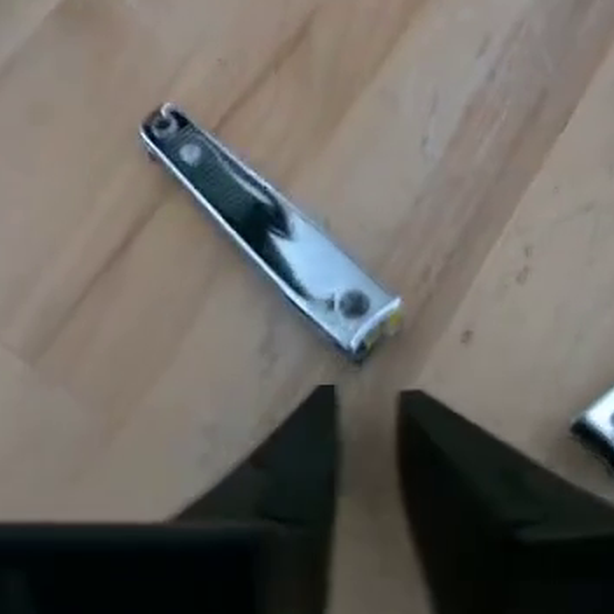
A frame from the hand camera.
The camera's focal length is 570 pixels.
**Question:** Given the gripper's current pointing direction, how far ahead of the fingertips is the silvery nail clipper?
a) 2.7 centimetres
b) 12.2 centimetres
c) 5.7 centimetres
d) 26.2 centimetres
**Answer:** a) 2.7 centimetres

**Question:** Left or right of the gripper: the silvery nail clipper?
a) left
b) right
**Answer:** a) left

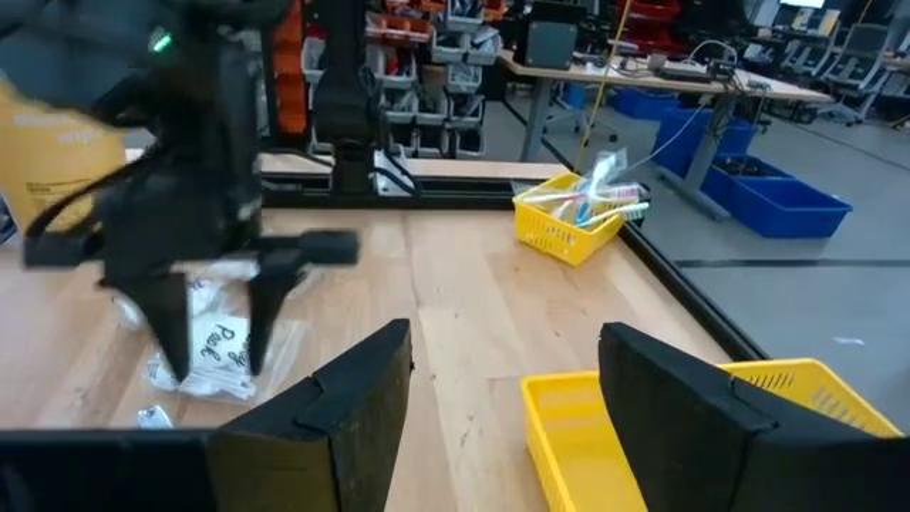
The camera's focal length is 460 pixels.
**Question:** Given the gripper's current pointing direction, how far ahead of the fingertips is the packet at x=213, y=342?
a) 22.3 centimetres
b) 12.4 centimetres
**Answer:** a) 22.3 centimetres

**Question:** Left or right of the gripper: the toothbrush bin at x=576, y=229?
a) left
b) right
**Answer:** b) right

